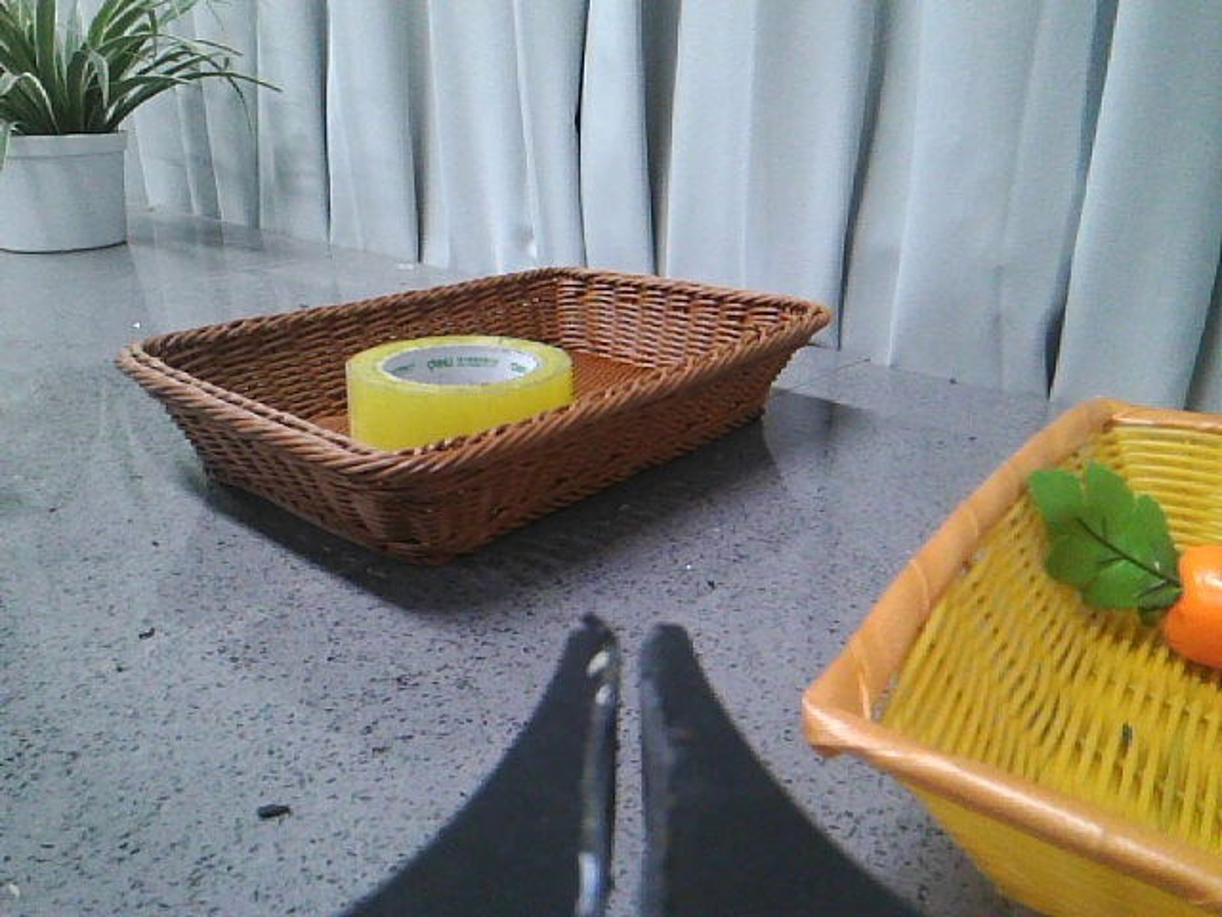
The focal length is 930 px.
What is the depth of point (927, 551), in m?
0.275
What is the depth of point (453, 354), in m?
0.498
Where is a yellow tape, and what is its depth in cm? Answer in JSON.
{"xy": [426, 390], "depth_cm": 41.8}
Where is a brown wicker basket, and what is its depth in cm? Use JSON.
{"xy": [464, 486], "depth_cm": 36.2}
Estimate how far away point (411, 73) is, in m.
1.030
